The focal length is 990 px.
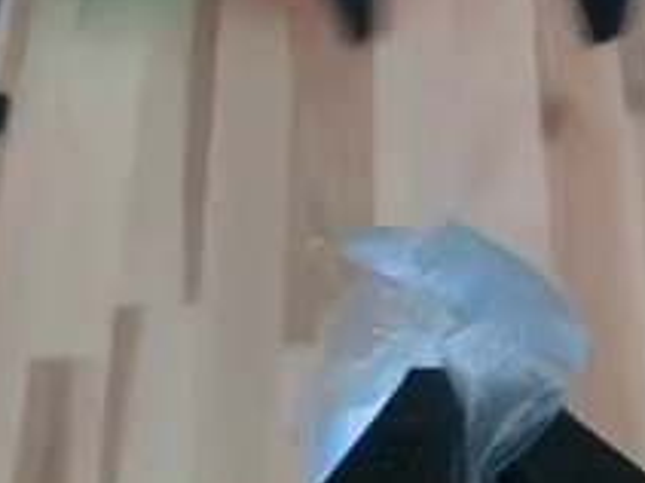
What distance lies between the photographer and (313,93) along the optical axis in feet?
1.78

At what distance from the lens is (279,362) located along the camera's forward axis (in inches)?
18.91

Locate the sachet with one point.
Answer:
(496, 316)

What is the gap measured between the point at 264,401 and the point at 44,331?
124 mm

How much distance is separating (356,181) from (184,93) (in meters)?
0.12

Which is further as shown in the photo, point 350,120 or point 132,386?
point 350,120

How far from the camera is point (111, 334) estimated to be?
0.51 m

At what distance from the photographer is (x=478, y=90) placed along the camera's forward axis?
1.717ft

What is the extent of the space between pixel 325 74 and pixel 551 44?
0.12 metres

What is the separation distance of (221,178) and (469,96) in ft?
0.45

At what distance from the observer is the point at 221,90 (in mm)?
555

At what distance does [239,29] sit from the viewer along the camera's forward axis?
570 millimetres

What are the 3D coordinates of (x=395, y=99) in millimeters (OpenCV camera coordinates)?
(40, -76, 531)

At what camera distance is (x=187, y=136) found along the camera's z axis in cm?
54.7

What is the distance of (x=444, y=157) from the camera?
511 millimetres

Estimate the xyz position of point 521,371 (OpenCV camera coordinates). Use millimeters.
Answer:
(21, 13, 102)
